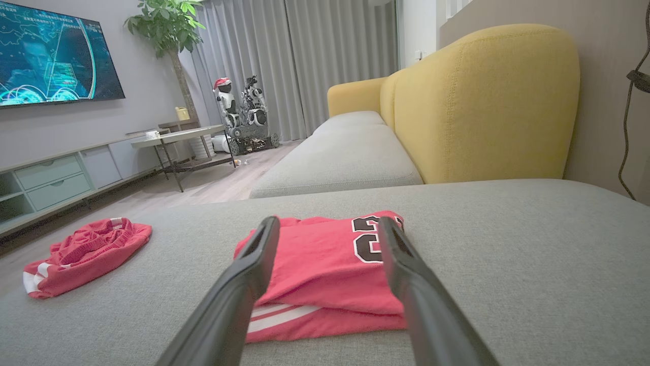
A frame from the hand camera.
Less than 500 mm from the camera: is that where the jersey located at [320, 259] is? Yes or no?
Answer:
yes
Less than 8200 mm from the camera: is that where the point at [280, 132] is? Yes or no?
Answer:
yes
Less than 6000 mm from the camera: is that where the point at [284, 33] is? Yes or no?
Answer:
yes
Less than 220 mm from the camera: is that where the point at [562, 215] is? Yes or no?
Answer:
no
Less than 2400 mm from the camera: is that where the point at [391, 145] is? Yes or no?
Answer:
yes
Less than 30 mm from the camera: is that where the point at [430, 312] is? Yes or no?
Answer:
no
